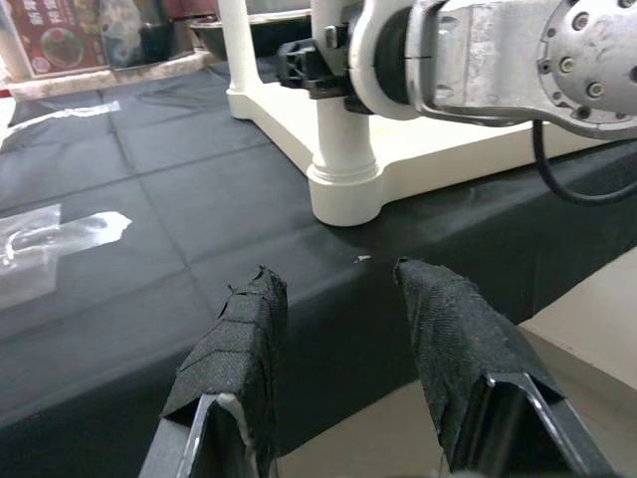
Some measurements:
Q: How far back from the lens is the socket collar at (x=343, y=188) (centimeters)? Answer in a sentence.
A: The camera sees the socket collar at (x=343, y=188) at a depth of 28.7 centimeters.
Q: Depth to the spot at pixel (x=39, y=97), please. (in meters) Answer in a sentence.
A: Looking through the camera, the spot at pixel (x=39, y=97) is about 1.024 meters away.
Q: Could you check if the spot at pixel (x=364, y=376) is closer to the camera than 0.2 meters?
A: No.
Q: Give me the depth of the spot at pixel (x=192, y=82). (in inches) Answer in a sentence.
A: From the lens, the spot at pixel (x=192, y=82) is about 32.0 inches away.
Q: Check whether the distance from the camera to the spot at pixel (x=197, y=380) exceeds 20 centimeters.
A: No.
